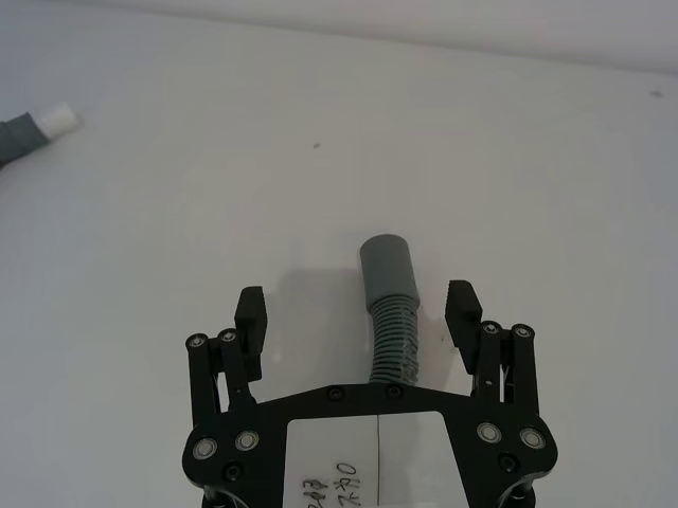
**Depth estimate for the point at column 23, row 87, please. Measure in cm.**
About 37.8 cm.

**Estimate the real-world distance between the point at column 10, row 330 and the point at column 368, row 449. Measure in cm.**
About 24.6 cm.

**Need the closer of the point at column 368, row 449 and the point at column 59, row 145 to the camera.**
The point at column 368, row 449.

